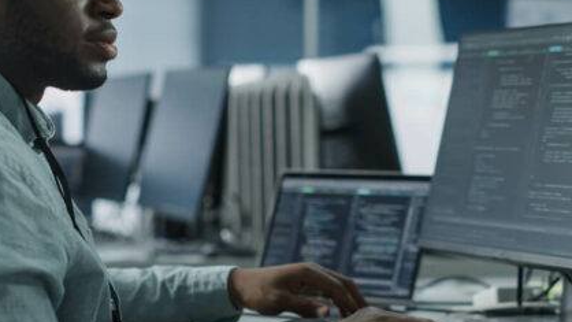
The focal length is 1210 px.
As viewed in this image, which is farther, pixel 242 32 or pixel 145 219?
pixel 242 32

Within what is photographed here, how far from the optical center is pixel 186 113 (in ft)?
10.9

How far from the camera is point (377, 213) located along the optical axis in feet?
7.25

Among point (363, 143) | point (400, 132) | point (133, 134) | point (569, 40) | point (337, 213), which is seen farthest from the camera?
point (400, 132)

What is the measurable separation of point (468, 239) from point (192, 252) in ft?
4.91

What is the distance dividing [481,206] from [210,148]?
1.30 m

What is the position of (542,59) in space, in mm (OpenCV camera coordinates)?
(395, -156, 1851)

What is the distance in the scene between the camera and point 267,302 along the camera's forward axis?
1.86 m

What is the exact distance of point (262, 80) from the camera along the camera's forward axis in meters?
3.40

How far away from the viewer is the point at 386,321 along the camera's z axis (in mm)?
1327

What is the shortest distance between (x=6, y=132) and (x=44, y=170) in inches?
2.2

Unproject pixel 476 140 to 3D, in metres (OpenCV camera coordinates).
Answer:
(0.31, -0.03, 1.95)

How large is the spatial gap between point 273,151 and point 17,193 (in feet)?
6.78

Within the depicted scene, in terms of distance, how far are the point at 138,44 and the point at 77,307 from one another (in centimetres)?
416

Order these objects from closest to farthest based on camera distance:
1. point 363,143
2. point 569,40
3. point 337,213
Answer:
point 569,40, point 337,213, point 363,143

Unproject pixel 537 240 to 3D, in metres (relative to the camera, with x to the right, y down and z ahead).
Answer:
(0.37, 0.12, 1.77)

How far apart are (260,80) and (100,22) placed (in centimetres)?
192

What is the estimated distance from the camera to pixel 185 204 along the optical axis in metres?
3.16

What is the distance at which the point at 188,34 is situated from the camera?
5503 mm

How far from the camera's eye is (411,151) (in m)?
5.40

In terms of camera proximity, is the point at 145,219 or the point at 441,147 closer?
the point at 441,147

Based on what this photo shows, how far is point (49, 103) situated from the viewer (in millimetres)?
4775

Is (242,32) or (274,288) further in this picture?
(242,32)
